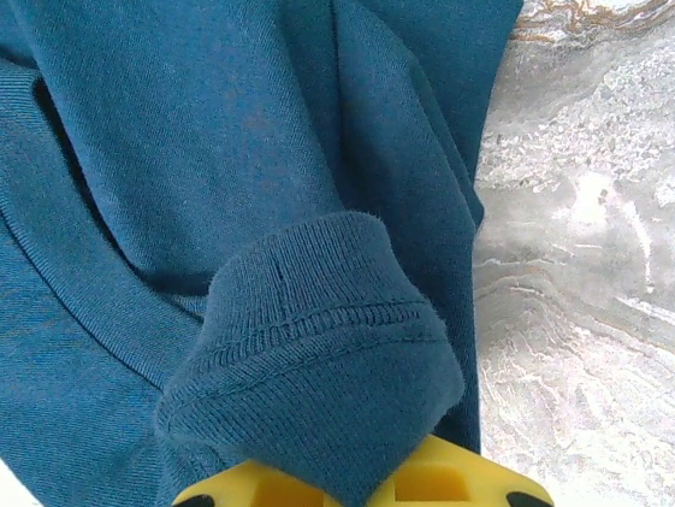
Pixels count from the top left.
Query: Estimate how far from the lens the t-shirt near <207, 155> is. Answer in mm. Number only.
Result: 142
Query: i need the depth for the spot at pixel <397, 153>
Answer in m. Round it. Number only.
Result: 0.14
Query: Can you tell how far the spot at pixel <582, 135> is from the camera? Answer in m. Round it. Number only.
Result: 0.16
